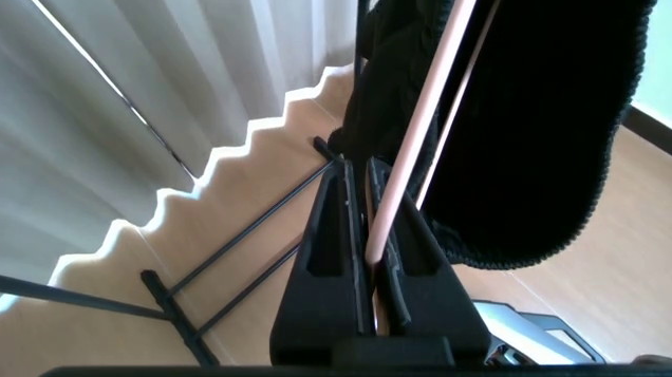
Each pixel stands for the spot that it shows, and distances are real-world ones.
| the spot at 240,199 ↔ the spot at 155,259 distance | 13.5 inches. |
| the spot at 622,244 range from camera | 46.0 inches. |
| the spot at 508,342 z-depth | 32.4 inches. |
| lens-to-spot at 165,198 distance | 48.9 inches. |
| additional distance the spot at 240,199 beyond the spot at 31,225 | 14.6 inches. |
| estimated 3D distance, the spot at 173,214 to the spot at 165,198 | 3.0 inches. |
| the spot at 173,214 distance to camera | 48.0 inches. |
